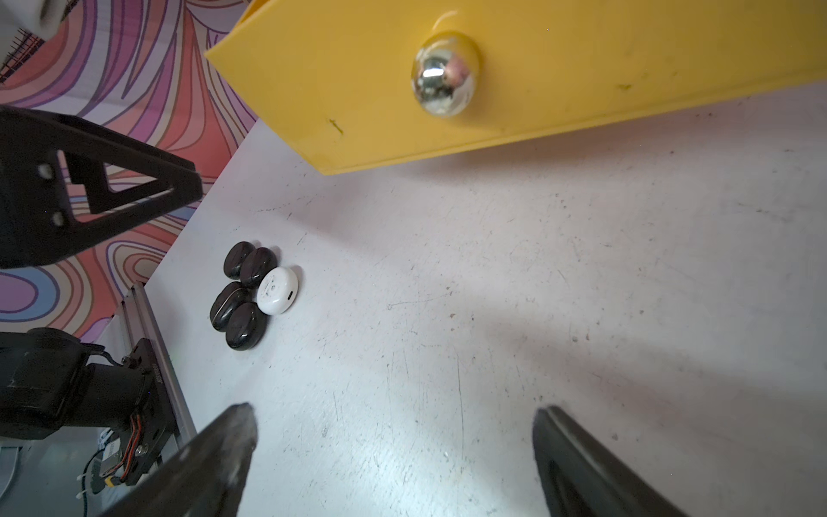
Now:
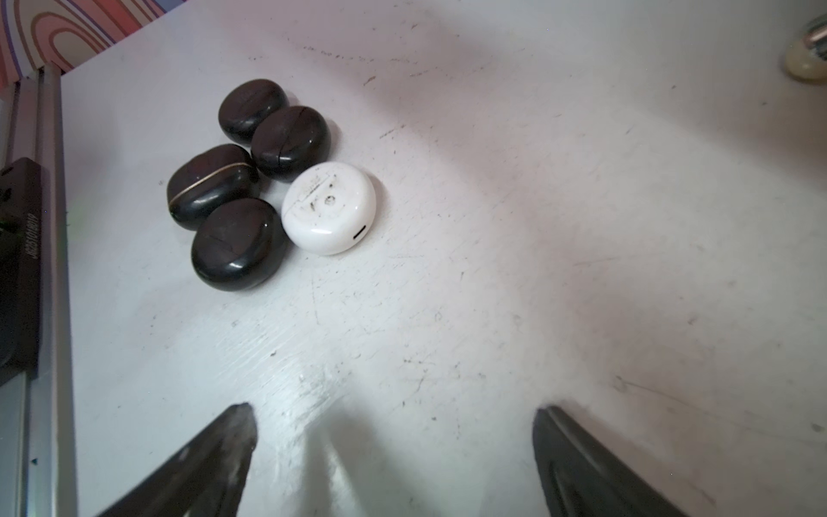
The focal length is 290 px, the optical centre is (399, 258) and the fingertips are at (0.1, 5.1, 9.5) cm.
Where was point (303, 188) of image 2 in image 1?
[262, 287]
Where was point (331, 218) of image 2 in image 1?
[275, 295]
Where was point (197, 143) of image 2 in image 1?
[217, 289]
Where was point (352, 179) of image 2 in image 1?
[280, 273]
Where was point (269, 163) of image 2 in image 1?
[250, 282]
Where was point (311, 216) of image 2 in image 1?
[267, 298]
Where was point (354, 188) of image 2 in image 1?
[281, 276]
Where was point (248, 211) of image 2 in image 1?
[244, 309]
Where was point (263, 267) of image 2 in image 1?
[256, 331]
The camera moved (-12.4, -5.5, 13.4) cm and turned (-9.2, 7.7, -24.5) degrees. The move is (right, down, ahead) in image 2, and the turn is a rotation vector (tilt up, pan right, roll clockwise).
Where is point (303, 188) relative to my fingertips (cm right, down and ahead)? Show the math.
Match in image 1: (262, 287)
Lens distortion: small
Without the rotation = (262, 287) rotated by (9.2, -7.7, 24.5) degrees = (220, 168)
Shift in x = 220 - 303 = -83 px
Pixels from centre = 220 - 399 = -179 px
Depth = (focal length · move right - pixels from centre · move ahead) / shift = (290 · (-12.4) - (-179) · 13.4) / (-83) = (-3596 - (-2398.6)) / (-83) = -1197.4 / (-83) = 14.4 cm
Right of the camera ≈ -4.8 cm
Down from the camera ≈ -3.3 cm
From the fingertips = (right, down, depth) - fingertips = (-4.8, -3.3, 14.4) - (0.1, 5.1, 9.5) = (-4.9, -8.4, 4.9) cm
Is that point where the fingertips would close? no
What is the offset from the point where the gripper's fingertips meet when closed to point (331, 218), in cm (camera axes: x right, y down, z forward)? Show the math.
Match in image 1: (275, 295)
Lens distortion: small
Without the rotation = (275, 295) rotated by (9.2, -7.7, 24.5) degrees = (231, 183)
Shift in x = 231 - 331 = -100 px
Pixels from centre = 231 - 399 = -168 px
Depth = (focal length · move right - pixels from centre · move ahead) / shift = (290 · (-12.4) - (-168) · 13.4) / (-100) = (-3596 - (-2251.2)) / (-100) = -1344.8 / (-100) = 13.4 cm
Right of the camera ≈ -3.1 cm
Down from the camera ≈ -1.7 cm
From the fingertips = (right, down, depth) - fingertips = (-3.1, -1.7, 13.4) - (0.1, 5.1, 9.5) = (-3.2, -6.8, 3.9) cm
Is that point where the fingertips would close? no
